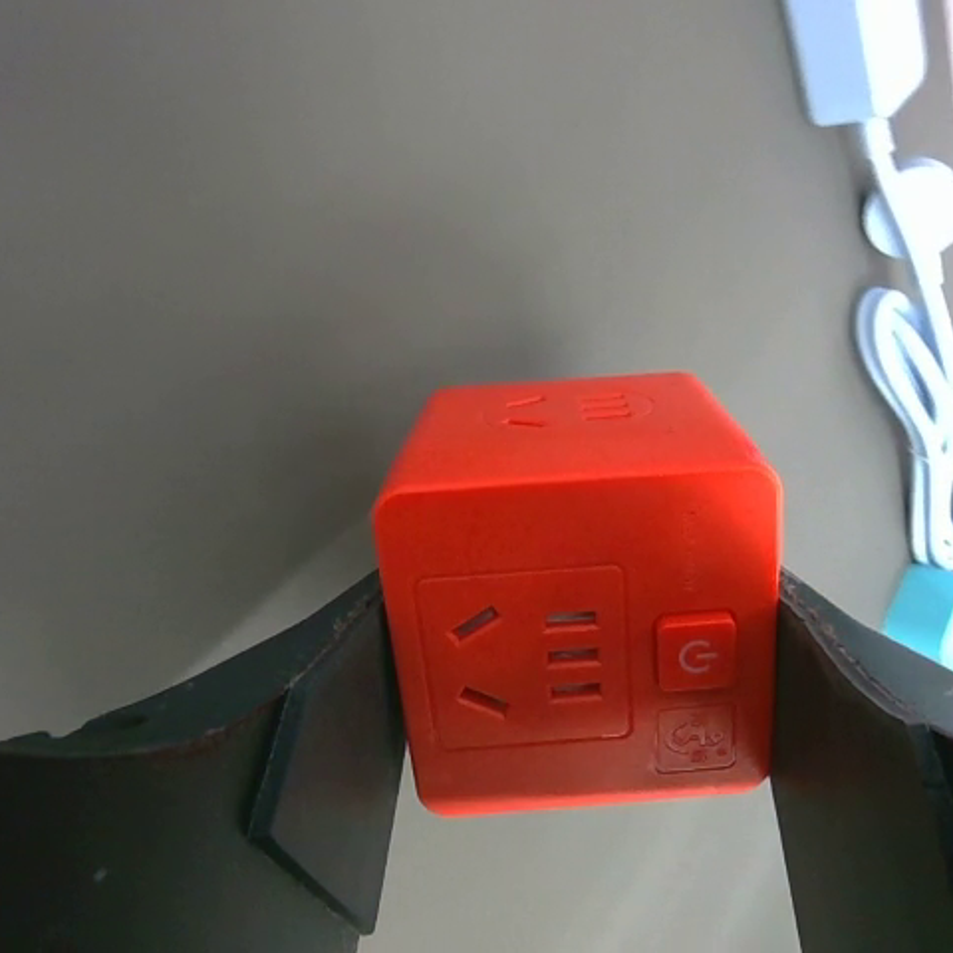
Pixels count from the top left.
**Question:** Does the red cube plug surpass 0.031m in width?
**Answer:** Yes.

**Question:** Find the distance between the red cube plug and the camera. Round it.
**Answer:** 0.11m.

